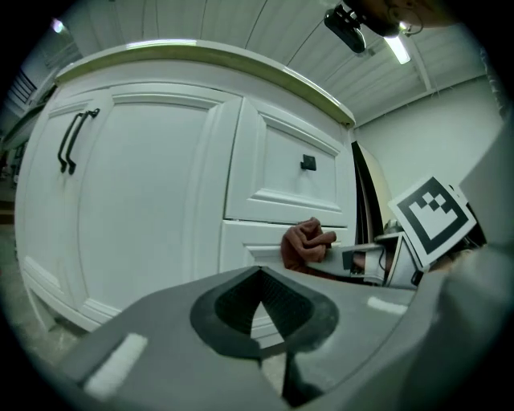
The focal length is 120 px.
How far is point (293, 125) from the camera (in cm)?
21.4
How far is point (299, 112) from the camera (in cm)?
23.0
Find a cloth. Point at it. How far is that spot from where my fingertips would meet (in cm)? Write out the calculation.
Where the fingertips would meet: at (265, 261), depth: about 11.0 cm
Cloth: at (305, 243), depth: about 14.3 cm
Ahead = object depth - fingertip depth = 14.3 - 11.0 = 3.3 cm
Right of the fingertips: about 5.3 cm
Down from the fingertips: about -0.5 cm
Total distance = sqrt(ahead^2 + right^2 + down^2) = sqrt(3.3^2 + 5.3^2 + (-0.5)^2) = 6.3 cm
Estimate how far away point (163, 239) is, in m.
0.132
